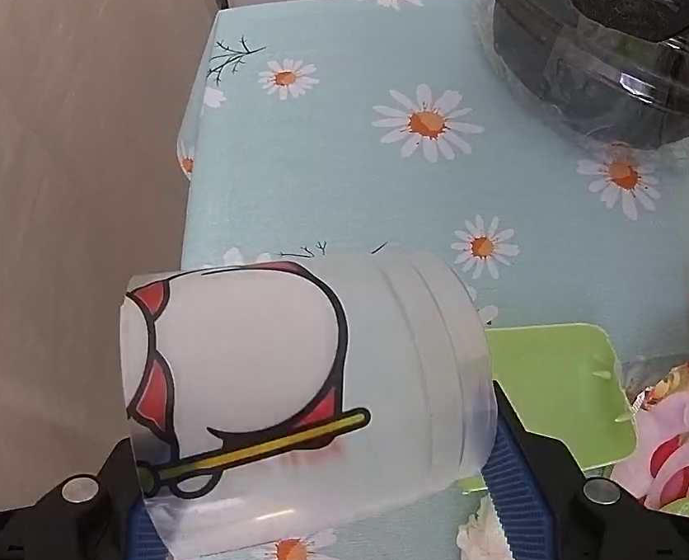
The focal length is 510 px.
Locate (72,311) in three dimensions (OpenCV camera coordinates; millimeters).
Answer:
(-291, 36, 490)

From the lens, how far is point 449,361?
3.72 inches

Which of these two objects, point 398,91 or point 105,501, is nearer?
point 105,501

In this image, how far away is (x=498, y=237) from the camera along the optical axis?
272mm

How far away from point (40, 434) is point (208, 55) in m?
0.36

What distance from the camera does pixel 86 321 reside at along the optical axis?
0.52 metres

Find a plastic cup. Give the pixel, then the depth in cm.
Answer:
(307, 387), 8.5 cm

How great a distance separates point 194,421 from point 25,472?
402 millimetres

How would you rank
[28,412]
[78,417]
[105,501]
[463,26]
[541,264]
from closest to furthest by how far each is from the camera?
[105,501], [541,264], [463,26], [28,412], [78,417]

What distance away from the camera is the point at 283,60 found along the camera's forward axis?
335 millimetres

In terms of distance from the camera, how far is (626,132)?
0.25 metres

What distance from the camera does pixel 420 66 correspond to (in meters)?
0.33

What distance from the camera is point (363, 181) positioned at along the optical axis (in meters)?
0.29

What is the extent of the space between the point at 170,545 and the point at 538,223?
0.25 meters

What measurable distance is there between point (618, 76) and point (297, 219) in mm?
191

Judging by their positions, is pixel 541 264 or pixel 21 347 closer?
pixel 541 264

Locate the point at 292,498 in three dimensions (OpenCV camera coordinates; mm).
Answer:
(-9, 39, 85)

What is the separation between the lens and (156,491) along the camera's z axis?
0.07m
